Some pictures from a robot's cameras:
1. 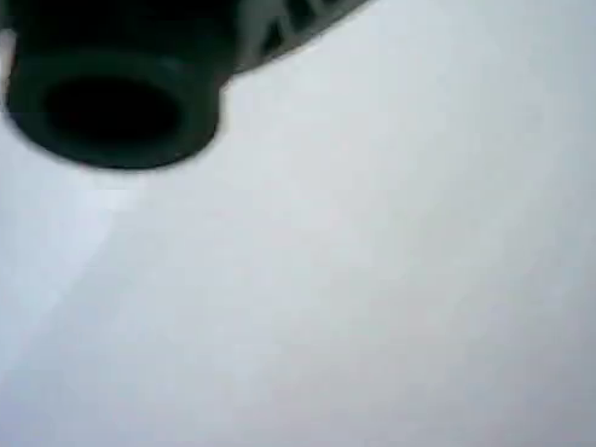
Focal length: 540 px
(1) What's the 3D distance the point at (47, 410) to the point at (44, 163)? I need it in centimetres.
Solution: 11.4cm
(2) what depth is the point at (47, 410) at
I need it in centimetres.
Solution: 26.3cm
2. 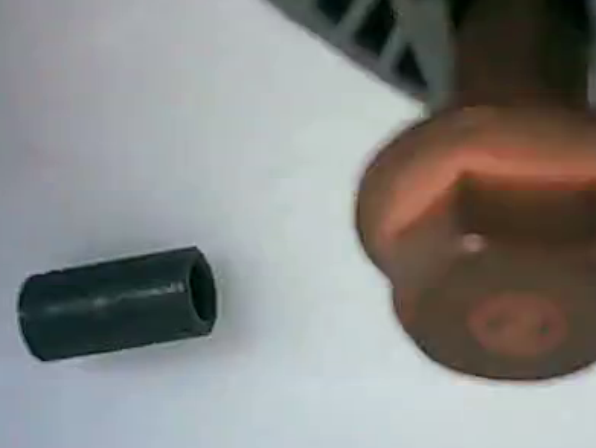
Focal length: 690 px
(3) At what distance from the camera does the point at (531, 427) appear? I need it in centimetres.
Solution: 28.0cm
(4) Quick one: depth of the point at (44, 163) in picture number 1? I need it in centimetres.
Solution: 26.0cm
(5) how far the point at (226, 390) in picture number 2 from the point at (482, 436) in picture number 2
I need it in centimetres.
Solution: 10.8cm
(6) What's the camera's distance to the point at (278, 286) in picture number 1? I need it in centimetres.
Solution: 27.2cm
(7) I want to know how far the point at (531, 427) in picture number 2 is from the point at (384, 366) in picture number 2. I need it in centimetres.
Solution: 6.6cm
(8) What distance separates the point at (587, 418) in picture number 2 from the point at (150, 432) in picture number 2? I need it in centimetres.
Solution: 18.1cm
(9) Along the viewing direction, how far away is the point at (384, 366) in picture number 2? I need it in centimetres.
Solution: 28.8cm
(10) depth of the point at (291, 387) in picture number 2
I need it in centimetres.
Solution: 28.6cm
